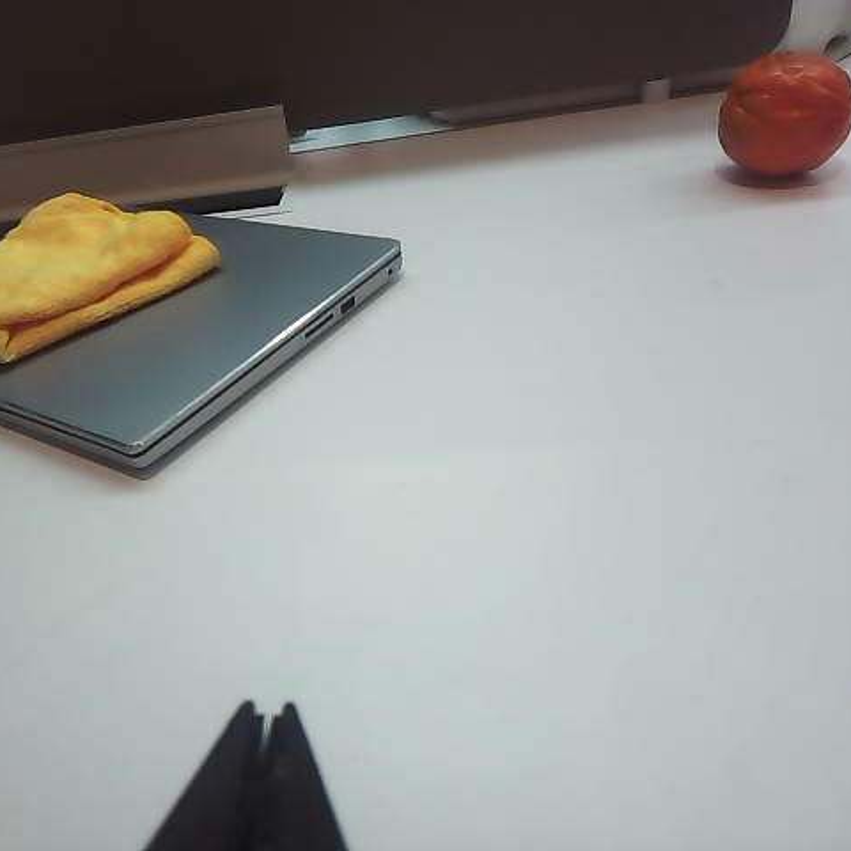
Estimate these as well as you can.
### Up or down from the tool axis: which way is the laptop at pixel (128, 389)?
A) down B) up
A

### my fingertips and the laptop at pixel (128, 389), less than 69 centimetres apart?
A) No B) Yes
B

